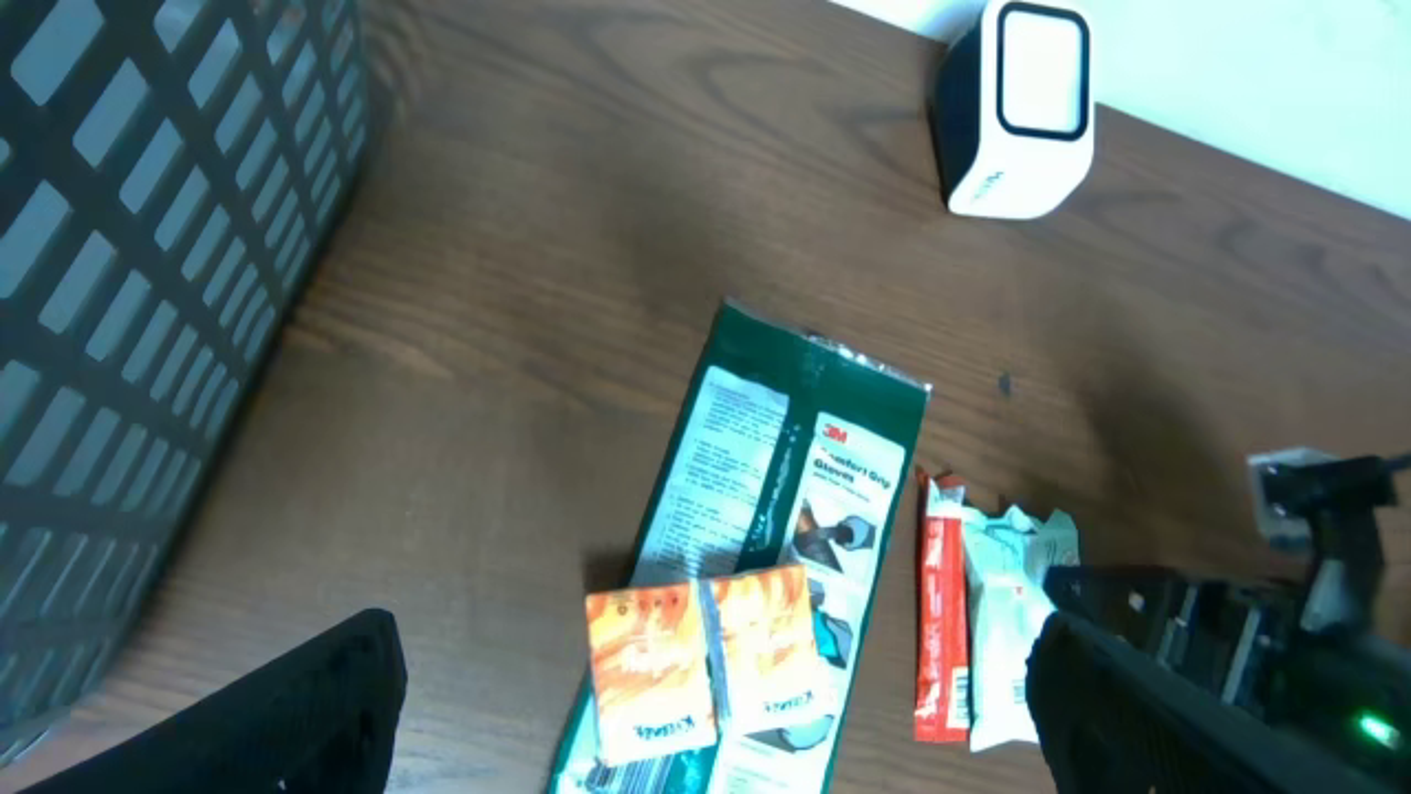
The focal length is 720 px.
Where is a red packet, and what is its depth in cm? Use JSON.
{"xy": [942, 671], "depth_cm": 39.8}
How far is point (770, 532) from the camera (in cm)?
39.3
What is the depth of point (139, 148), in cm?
19.1
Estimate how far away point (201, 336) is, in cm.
27.0
